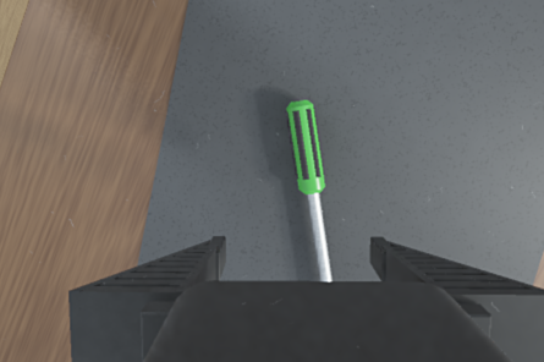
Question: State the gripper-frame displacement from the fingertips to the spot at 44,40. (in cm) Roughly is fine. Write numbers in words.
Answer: Left: sixteen centimetres; up: eleven centimetres; forward: seven centimetres.

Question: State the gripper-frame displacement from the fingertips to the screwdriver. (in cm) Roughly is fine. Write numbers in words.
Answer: Right: one centimetre; up: three centimetres; forward: five centimetres.

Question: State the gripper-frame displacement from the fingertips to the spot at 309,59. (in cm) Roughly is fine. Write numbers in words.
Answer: Right: one centimetre; up: ten centimetres; forward: six centimetres.

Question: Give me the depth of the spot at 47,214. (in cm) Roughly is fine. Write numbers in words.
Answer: Twenty-three centimetres.

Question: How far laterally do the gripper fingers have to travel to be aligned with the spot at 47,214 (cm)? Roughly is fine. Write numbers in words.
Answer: Left: sixteen centimetres.

